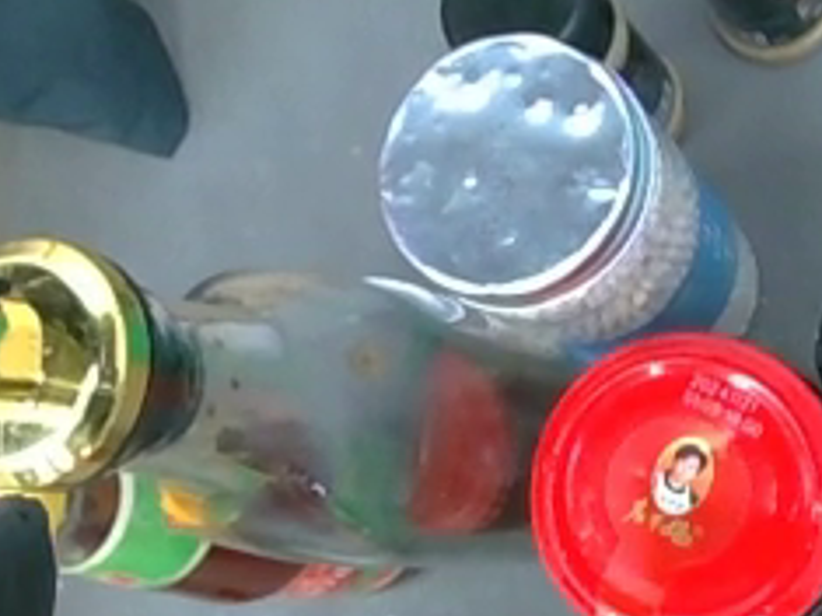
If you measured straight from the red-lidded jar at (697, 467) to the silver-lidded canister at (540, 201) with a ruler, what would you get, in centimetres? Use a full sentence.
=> The red-lidded jar at (697, 467) and the silver-lidded canister at (540, 201) are 6.3 centimetres apart.
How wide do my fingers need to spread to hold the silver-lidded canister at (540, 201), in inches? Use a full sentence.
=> To fit around the silver-lidded canister at (540, 201), the fingers should spread 2.1 inches.
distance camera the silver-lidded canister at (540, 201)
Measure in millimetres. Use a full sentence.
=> The z-distance from the camera to the silver-lidded canister at (540, 201) is 281 millimetres.
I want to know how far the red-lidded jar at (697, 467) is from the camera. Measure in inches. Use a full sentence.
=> Along the camera's viewing axis, the red-lidded jar at (697, 467) is 10.8 inches out.
